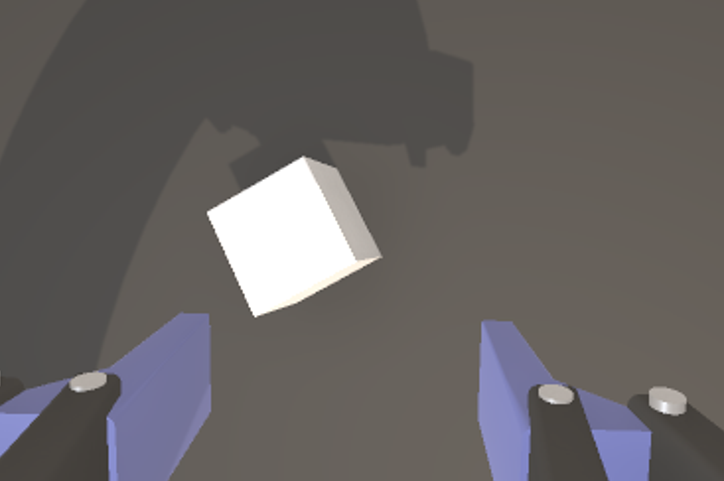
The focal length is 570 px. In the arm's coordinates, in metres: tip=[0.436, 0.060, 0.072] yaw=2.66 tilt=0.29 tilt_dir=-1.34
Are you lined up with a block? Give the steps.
Block: pixel (292, 235)
Where the gripper would land: (429, 297)
Offset right in the image: about -0.043 m
Offset up in the image: about 0.025 m
Image right, in the arm's axes = (cos(yaw), sin(yaw)) = (cos(2.66), sin(2.66)) = (-0.886, 0.463)
Image up, in the arm's axes = (-sin(yaw), cos(yaw)) = (-0.463, -0.886)
Move = offset right * image right + offset up * image up = -0.043 * (-0.886, 0.463) + 0.025 * (-0.463, -0.886) = (0.027, -0.042) m
New position = tip + move = (0.436, 0.060) + (0.027, -0.042) = (0.463, 0.018) m
Distance to move = sqrt(0.027^2 + (-0.042)^2) = 0.050 m
Lined up (within 0.02 m)? 0.050 >= 0.02, so no
